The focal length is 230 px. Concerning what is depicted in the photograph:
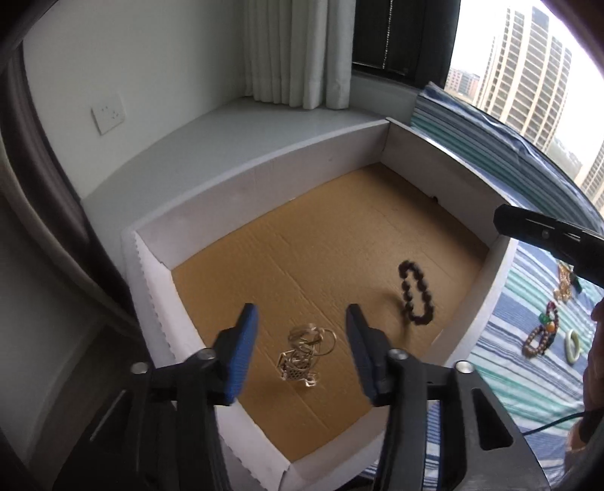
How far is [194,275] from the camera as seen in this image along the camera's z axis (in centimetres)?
29.0

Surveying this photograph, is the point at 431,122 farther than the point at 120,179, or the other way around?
the point at 431,122

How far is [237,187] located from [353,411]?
0.295m

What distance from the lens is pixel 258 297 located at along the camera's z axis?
27.4 cm

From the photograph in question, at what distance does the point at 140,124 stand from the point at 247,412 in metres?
0.709

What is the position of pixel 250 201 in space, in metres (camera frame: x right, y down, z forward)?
(-0.068, -0.068, 0.314)

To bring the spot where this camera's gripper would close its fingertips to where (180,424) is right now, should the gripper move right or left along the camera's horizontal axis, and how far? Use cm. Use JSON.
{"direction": "left", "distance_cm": 3.3}

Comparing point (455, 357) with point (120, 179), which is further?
point (120, 179)

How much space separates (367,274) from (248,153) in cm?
35.9

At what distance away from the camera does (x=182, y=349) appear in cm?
16.2

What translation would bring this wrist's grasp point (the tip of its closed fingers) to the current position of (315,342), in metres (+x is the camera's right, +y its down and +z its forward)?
(0.017, 0.066, 0.110)

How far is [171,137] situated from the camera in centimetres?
55.1

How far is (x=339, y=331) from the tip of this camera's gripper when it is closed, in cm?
13.9

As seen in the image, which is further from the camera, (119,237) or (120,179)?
(120,179)

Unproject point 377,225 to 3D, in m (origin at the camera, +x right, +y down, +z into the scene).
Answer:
(0.119, -0.037, 0.342)

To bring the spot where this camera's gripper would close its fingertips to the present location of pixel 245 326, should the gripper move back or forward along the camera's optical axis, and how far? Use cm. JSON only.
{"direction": "back", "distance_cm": 3.3}

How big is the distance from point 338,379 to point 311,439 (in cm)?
7.4

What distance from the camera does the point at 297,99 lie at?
612mm

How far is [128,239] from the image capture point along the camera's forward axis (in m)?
0.202

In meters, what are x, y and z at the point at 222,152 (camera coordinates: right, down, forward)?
(-0.175, -0.224, 0.479)

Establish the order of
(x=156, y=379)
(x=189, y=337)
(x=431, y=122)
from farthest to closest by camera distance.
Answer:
(x=431, y=122) → (x=189, y=337) → (x=156, y=379)

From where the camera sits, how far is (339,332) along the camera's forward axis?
24.9 centimetres

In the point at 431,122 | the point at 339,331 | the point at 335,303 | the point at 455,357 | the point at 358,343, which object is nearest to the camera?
the point at 358,343

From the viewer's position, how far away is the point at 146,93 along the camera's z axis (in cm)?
42.7

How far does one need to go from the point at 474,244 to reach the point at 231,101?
0.854 metres

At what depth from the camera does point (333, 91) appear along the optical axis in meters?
0.592

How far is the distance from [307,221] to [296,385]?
0.738 ft
